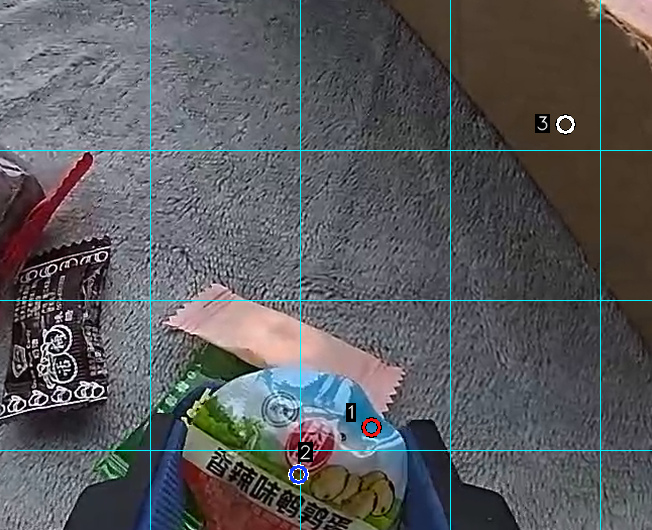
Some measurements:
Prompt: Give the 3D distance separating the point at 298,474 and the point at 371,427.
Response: About 16 millimeters, straight-line.

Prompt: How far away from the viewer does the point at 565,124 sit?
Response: The camera is 123 millimeters from the point at 565,124.

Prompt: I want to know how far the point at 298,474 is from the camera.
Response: The camera is 108 millimeters from the point at 298,474.

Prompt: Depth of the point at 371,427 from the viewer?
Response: The point at 371,427 sits about 112 millimeters away.

